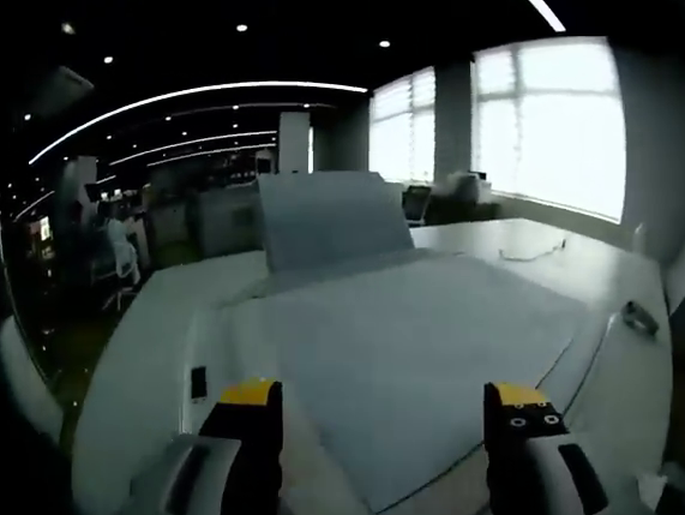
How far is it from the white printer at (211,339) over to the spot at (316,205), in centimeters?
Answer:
Around 22.7 cm.
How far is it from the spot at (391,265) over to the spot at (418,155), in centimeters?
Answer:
Around 341.3 cm.
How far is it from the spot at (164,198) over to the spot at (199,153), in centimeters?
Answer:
Around 119.5 cm.
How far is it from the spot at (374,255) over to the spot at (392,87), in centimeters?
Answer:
Around 412.1 cm.
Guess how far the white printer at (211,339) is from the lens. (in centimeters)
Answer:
Around 18.9 cm.
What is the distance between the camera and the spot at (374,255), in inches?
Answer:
Around 14.1 in.
